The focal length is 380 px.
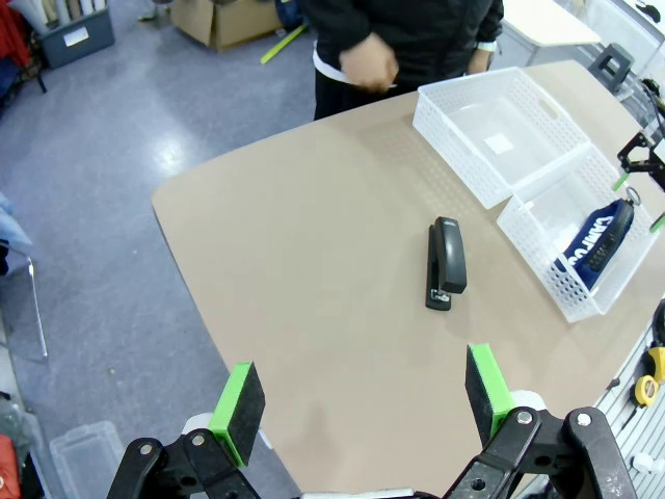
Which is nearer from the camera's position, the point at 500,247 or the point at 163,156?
the point at 500,247

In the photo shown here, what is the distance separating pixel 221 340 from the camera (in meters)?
0.407

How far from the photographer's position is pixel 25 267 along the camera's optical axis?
1248 millimetres

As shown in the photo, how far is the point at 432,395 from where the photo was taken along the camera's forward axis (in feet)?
1.341

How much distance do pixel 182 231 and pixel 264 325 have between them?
165 mm

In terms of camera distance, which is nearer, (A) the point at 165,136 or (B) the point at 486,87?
(B) the point at 486,87

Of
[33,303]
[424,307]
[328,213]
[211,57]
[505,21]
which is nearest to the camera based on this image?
[424,307]

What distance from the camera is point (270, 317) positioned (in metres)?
0.427

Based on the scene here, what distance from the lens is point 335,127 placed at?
571 millimetres

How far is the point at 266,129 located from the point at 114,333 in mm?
1154

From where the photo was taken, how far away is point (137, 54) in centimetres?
194.7

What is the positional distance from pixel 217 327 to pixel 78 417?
1125 mm

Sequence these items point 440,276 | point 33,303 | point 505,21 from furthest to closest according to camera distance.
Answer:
1. point 33,303
2. point 505,21
3. point 440,276

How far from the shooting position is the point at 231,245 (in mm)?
459

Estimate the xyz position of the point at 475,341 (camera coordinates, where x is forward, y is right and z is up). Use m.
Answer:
(0.446, 0.179, -0.109)

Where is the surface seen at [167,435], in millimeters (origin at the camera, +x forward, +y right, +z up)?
(1092, -561, -609)

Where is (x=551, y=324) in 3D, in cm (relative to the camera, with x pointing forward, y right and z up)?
(47.0, 31.1, -9.9)

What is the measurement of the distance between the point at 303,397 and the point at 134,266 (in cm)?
121.9

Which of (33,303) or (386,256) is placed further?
(33,303)

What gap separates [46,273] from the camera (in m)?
1.258

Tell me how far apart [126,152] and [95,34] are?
1146 mm

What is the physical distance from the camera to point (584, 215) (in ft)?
1.883

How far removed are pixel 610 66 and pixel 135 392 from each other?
3680 millimetres
